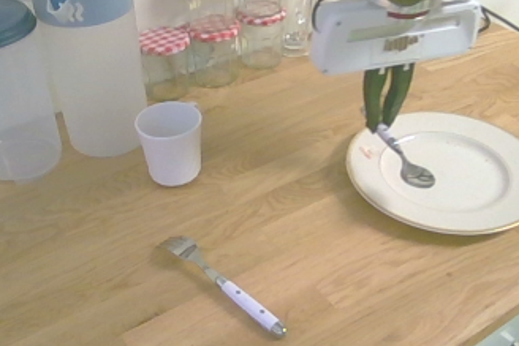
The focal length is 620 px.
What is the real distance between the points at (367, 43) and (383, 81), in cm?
6.6
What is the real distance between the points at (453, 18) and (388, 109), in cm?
13.3
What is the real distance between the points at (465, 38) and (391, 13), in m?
0.11
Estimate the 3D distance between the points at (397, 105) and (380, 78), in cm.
5.2
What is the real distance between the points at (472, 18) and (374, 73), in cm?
12.5
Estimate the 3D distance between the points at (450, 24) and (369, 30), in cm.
10.2
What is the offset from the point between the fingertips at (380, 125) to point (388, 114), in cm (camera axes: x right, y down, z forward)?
0.7, -1.3, -1.6
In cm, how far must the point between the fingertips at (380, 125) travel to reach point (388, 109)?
2.7
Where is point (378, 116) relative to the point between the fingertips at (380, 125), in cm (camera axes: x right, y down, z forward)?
-0.6, -1.0, -2.5
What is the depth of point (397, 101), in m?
0.76
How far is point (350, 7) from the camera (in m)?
0.66
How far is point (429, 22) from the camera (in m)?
0.70
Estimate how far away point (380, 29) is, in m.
0.68
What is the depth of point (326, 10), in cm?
65.7
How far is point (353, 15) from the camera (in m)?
0.66
